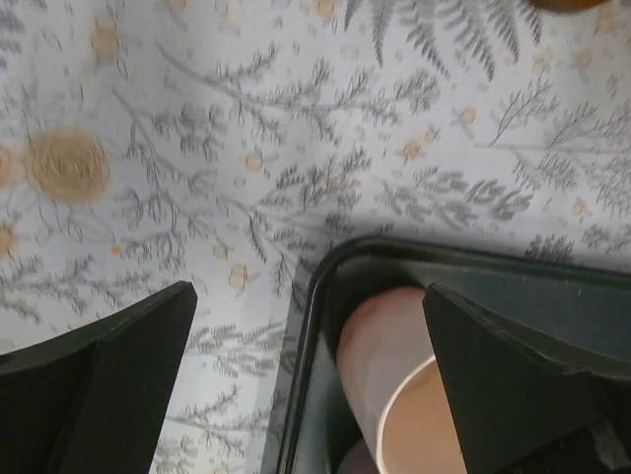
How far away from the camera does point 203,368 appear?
0.769 feet

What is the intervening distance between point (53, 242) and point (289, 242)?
0.128 meters

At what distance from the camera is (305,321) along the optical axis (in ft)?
0.710

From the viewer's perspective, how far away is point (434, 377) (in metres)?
0.255

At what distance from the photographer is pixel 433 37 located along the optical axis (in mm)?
223

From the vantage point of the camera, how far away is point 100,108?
197mm

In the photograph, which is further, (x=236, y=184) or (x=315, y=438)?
(x=315, y=438)

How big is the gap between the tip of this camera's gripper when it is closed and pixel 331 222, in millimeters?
90

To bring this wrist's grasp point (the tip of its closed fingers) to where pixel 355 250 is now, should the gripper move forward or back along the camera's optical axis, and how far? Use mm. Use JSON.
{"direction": "forward", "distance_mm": 67}

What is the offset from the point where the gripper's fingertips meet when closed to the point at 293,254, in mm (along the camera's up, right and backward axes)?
(11, -11, -82)

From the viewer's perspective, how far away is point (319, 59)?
213 millimetres

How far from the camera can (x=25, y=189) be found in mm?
197

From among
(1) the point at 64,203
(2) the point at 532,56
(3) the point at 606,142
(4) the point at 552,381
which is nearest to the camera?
(4) the point at 552,381

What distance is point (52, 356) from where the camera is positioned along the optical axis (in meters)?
0.076

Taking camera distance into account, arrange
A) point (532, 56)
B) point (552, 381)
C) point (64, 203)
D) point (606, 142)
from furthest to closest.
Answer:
point (606, 142), point (532, 56), point (64, 203), point (552, 381)

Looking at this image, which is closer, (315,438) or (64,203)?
(64,203)

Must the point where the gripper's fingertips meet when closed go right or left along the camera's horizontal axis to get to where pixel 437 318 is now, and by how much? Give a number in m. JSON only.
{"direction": "right", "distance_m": 0.046}

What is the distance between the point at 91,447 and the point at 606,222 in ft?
1.059

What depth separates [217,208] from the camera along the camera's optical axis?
0.716 ft

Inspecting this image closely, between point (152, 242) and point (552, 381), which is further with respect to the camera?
point (152, 242)

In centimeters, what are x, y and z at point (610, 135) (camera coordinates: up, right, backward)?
(7.2, 19.9, -25.8)

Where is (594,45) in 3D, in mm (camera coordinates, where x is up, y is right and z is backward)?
(126, 177, -243)

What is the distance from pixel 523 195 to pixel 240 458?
0.256 metres

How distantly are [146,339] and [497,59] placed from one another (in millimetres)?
245

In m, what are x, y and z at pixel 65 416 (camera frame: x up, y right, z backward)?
(-0.033, -0.049, -0.073)

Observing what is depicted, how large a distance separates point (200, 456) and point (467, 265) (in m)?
0.213

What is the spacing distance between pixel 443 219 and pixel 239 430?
0.621 feet
